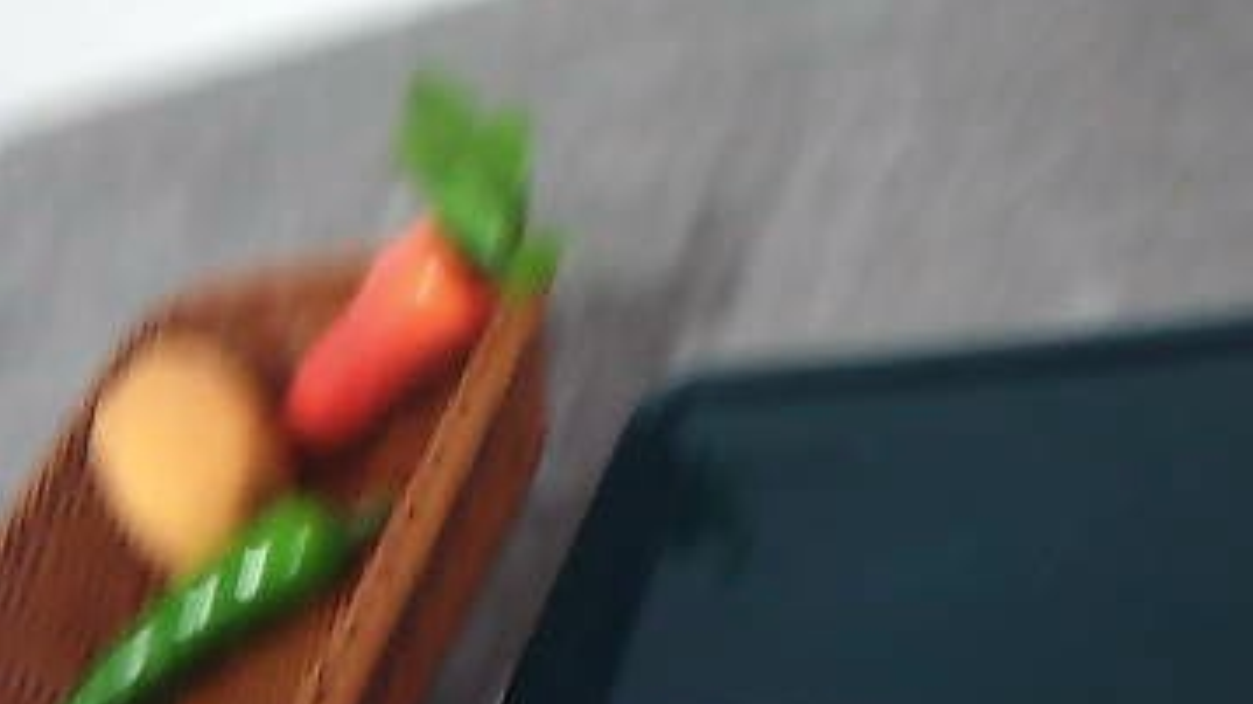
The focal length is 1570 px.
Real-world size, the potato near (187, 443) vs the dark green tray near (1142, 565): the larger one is the dark green tray.
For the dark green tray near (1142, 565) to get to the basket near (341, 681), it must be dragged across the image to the left.
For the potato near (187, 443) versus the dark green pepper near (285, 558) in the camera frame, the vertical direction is up.
